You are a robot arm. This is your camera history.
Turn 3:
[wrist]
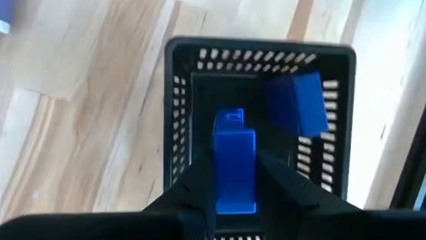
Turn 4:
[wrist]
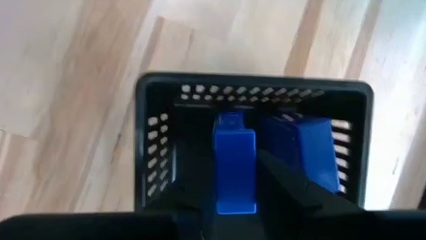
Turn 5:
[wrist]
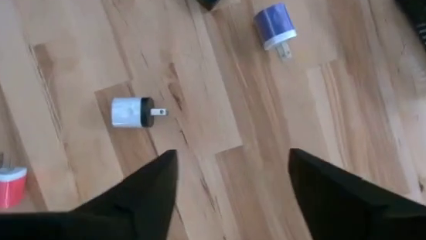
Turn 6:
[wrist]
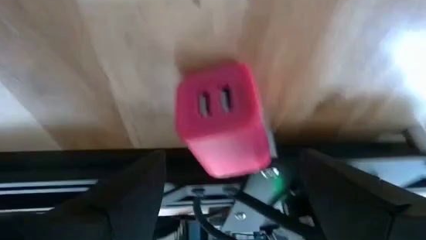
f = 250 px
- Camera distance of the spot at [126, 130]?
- 15.0cm
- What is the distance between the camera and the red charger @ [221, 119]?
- 9.9cm
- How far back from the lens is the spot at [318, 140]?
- 18.1cm
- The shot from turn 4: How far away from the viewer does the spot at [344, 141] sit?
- 13.1cm
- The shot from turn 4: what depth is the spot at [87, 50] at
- 15.2cm
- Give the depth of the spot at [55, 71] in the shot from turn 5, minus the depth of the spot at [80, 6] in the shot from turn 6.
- 17.6cm
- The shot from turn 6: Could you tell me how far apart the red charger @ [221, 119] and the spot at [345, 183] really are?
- 4.8cm
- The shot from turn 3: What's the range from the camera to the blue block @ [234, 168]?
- 9.5cm
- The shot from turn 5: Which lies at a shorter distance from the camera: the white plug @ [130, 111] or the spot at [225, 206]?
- The white plug @ [130, 111]
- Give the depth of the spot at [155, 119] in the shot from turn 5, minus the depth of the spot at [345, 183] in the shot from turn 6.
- 19.1cm
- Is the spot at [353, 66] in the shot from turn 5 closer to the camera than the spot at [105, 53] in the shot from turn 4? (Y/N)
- N
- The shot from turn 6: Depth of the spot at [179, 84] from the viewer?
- 11.3cm
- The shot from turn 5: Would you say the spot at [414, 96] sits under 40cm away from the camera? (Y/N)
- Y
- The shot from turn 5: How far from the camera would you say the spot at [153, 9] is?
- 25.9cm
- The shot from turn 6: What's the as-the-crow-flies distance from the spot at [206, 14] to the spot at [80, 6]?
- 4.3cm
